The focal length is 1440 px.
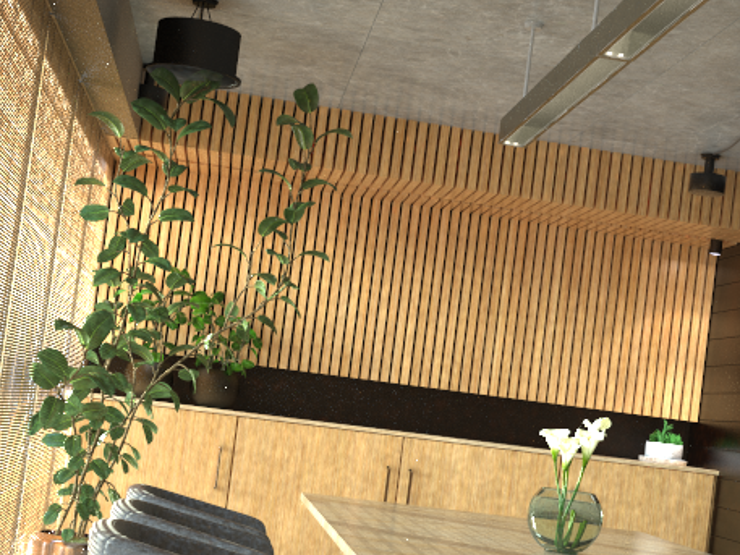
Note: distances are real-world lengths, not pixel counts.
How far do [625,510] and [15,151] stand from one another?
239 inches

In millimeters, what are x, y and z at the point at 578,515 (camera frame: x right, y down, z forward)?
(794, 905, 5387)

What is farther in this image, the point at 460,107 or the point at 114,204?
the point at 114,204

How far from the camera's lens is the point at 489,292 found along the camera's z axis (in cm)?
1146

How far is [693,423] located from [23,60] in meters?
7.07

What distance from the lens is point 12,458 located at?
7.63 metres

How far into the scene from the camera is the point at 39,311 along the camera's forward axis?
26.0ft

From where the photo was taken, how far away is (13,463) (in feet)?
25.2

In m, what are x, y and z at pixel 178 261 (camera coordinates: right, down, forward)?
(-1.47, -0.12, 11.22)

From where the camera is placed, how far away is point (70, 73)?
7965 mm

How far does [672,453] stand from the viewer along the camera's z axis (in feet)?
36.8

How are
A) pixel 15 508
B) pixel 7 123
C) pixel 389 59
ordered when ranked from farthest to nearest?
1. pixel 389 59
2. pixel 15 508
3. pixel 7 123

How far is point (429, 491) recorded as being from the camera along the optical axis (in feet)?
35.0

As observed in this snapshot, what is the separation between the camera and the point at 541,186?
410 inches

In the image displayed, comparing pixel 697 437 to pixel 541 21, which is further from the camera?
pixel 697 437

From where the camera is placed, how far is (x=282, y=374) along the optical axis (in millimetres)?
11430

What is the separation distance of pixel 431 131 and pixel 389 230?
1.29m

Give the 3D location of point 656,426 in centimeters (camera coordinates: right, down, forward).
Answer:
(237, 123, 1172)

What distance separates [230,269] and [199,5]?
11.7 ft

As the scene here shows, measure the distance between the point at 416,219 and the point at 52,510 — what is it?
163 inches

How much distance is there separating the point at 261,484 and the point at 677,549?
4.62 m

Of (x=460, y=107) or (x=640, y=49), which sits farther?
(x=460, y=107)

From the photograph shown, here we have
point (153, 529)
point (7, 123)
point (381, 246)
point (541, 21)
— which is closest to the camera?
point (153, 529)
